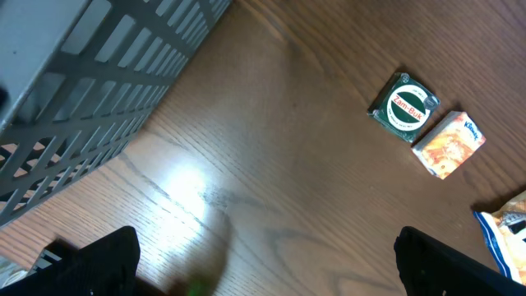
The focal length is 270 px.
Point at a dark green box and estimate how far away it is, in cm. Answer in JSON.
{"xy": [404, 105], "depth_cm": 32.7}
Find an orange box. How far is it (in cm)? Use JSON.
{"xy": [446, 147], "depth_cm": 33.1}
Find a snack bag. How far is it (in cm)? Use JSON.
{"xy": [503, 224], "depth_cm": 35.6}
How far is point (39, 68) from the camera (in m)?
0.071
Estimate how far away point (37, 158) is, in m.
0.139
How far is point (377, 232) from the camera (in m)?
0.375
